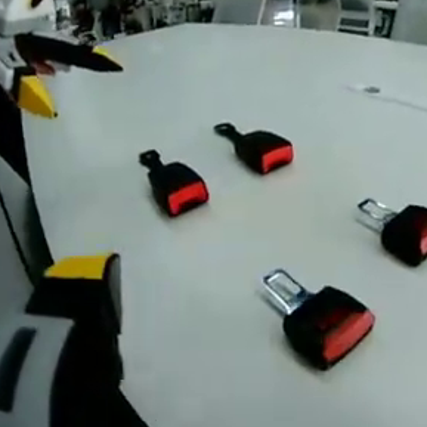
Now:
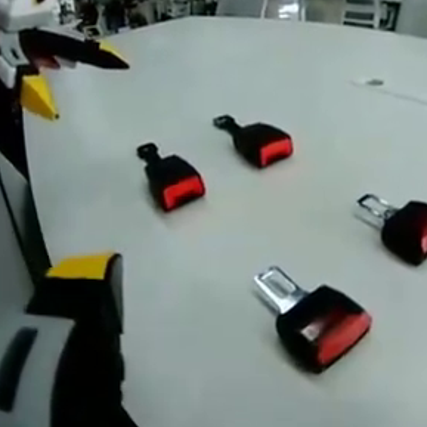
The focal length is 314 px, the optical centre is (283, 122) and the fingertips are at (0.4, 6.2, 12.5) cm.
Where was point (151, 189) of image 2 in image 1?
[155, 195]
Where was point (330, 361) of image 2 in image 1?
[335, 358]
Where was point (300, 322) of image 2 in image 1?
[306, 322]
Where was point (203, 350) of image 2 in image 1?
[211, 352]
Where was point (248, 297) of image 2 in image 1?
[255, 300]
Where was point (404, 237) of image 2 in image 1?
[403, 239]
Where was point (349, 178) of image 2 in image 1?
[348, 183]
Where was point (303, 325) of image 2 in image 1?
[308, 325]
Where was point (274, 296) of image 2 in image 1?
[279, 298]
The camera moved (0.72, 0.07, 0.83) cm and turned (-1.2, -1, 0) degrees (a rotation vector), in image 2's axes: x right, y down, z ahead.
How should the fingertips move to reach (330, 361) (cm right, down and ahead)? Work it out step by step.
Same point in image 1: (335, 358)
Lens distortion: too large to triangulate
Depth by eye ≈ 14.9 cm
Right of the camera ≈ 2.9 cm
Down from the camera ≈ 14.6 cm
Offset = (right, down, depth) − fingertips = (2.9, 14.6, 14.9) − (0.4, 6.2, 12.5) = (2.5, 8.4, 2.4) cm
Between the fingers? no
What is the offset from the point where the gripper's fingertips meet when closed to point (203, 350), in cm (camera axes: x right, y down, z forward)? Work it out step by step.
Same point in image 1: (211, 352)
Lens distortion: too large to triangulate
Depth by eye ≈ 16.4 cm
Right of the camera ≈ -5.4 cm
Down from the camera ≈ 15.3 cm
Offset = (right, down, depth) − fingertips = (-5.4, 15.3, 16.4) − (0.4, 6.2, 12.5) = (-5.8, 9.1, 3.9) cm
Between the fingers? no
